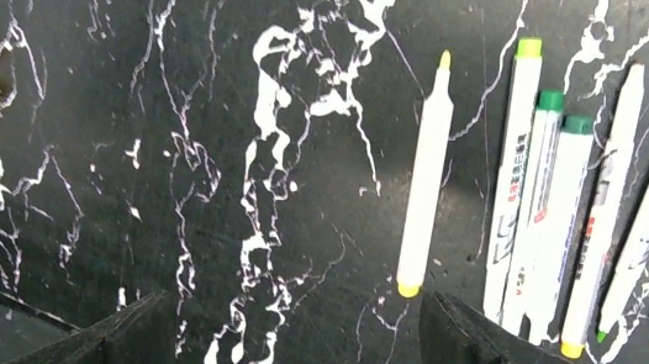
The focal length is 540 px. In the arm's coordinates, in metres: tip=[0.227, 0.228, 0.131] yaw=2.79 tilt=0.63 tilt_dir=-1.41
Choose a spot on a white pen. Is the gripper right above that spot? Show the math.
White pen: pixel (527, 54)
Spot straight below the gripper: (387, 197)
Offset right in the image ≈ 0.056 m
Offset up in the image ≈ 0.065 m
Image right, in the arm's axes = (cos(yaw), sin(yaw)) = (cos(2.79), sin(2.79)) = (-0.939, 0.344)
Image up, in the arm's axes = (-sin(yaw), cos(yaw)) = (-0.344, -0.939)
Move = offset right × image right + offset up × image up = 0.056 × (-0.939, 0.344) + 0.065 × (-0.344, -0.939) = (-0.075, -0.042) m
Target = tip + move = (0.227, 0.228) + (-0.075, -0.042) = (0.152, 0.186) m
Length of the move = √((-0.075)² + (-0.042)²) = 0.086 m
Lined up (within 0.02 m)? 0.086 ≥ 0.02, so no
